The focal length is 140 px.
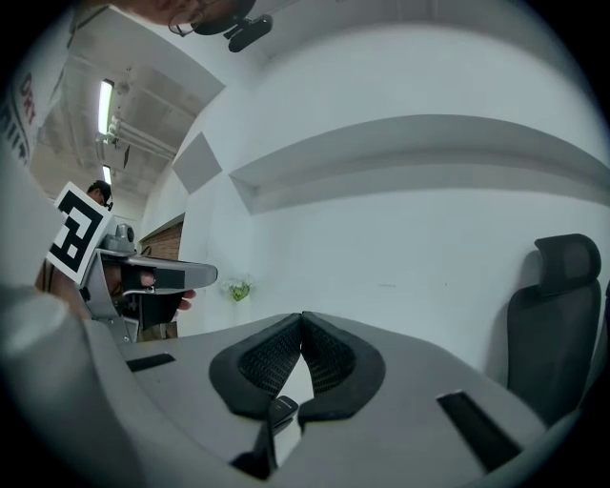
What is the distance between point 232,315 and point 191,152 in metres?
0.784

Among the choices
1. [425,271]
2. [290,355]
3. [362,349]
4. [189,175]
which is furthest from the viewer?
[189,175]

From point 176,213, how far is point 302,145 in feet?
3.877

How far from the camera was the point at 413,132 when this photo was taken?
1.001 ft

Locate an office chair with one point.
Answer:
[558,315]

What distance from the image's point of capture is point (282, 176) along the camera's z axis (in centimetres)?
60.2

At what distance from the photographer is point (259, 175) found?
1.940ft

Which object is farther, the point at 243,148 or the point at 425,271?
the point at 243,148

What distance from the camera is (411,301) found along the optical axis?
33.9cm

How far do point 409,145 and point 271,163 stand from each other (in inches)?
19.65

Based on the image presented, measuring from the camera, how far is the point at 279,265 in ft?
1.829

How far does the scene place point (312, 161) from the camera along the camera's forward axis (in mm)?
501

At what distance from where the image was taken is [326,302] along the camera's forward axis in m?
0.450

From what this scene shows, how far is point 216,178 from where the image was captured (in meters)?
0.561

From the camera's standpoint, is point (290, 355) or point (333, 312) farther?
point (333, 312)

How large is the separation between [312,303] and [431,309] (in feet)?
1.224

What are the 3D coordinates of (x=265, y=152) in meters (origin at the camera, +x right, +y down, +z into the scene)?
(-0.144, -0.320, 0.468)

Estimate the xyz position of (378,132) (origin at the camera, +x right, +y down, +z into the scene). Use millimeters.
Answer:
(219, -319, 339)
